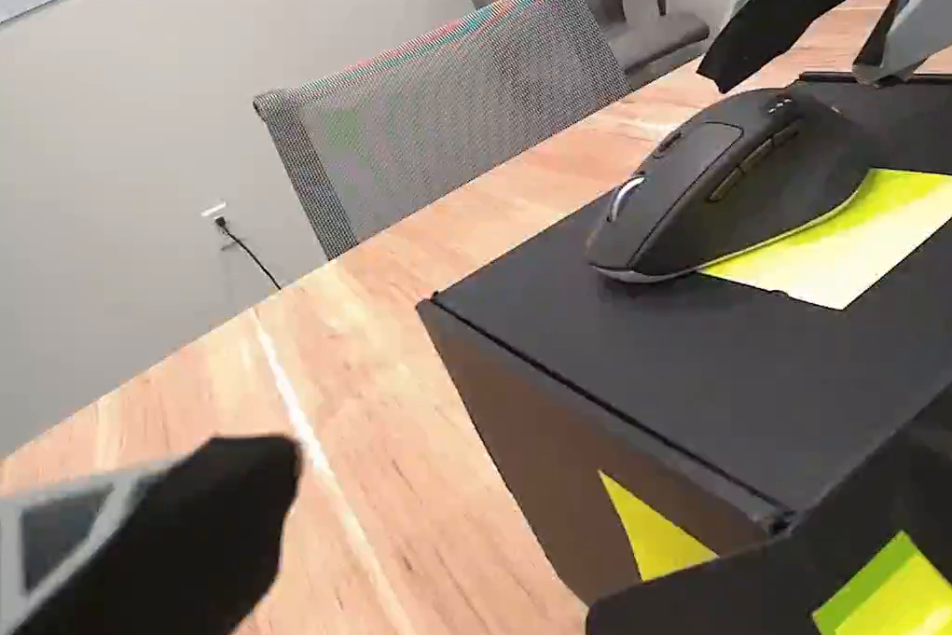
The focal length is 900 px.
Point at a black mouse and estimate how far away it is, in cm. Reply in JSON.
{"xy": [756, 165], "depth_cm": 30.4}
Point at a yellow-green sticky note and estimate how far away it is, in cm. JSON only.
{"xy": [897, 210], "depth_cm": 28.6}
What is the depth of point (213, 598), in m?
0.088
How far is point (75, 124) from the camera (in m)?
2.335
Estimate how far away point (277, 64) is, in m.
2.549
